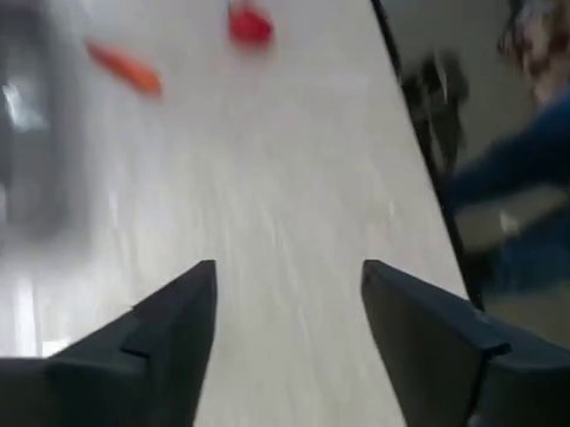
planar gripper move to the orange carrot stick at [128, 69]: 10 centimetres left / 6 centimetres up
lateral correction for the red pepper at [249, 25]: Left
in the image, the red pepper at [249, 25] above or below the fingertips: Above
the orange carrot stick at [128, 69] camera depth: 27 centimetres
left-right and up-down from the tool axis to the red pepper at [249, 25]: 1 centimetre left / 9 centimetres up
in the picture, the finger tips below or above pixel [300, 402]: Above
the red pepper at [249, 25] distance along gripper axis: 23 centimetres
